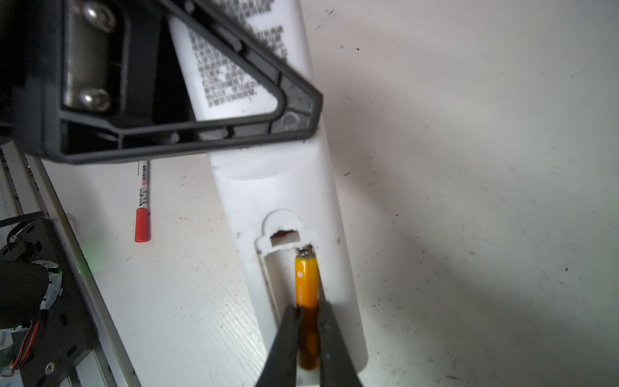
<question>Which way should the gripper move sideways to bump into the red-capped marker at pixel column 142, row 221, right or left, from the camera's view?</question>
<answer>Left.</answer>
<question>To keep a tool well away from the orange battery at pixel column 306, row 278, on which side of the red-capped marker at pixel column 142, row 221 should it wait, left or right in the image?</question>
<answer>Left.</answer>
